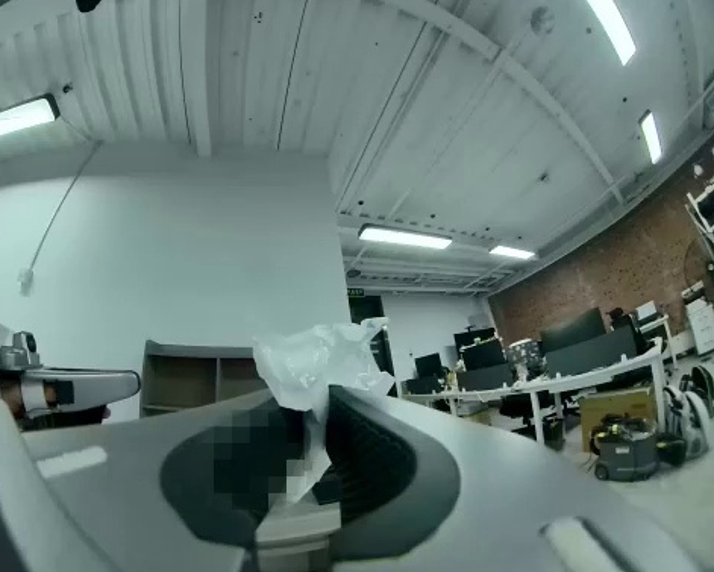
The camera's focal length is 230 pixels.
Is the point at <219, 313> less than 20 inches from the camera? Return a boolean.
false
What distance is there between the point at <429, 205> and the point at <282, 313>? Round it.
I get 88 inches.
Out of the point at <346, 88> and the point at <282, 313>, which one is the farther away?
The point at <346, 88> is more distant.
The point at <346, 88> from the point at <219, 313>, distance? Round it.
I'd say 65 inches.
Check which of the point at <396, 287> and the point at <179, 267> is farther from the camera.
The point at <396, 287> is the more distant one.
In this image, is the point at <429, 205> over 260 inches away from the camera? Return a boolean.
false
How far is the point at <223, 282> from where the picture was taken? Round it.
Roughly 41 inches.
